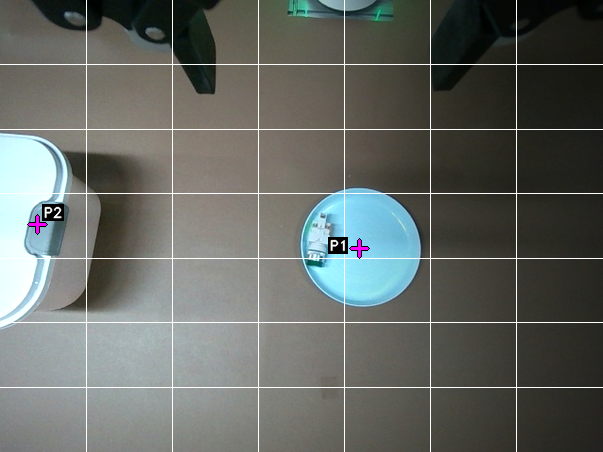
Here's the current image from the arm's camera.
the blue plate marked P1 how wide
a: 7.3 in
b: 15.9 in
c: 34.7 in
a: 7.3 in
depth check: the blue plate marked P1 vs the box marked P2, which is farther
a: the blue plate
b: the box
a: the blue plate
